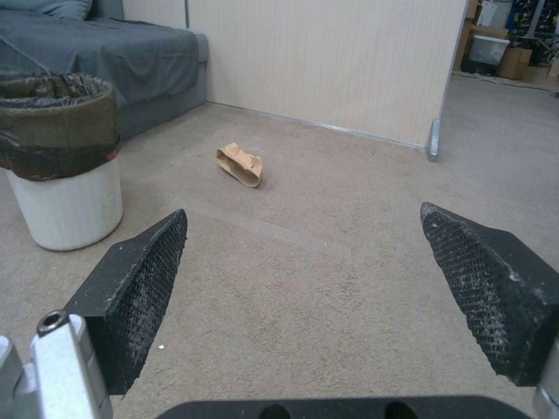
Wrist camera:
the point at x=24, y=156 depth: 53.7 cm.
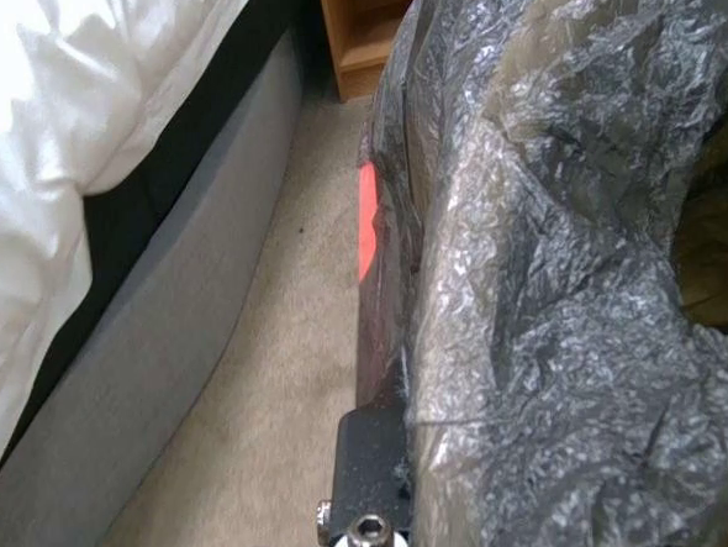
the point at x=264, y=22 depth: 105.5 cm.
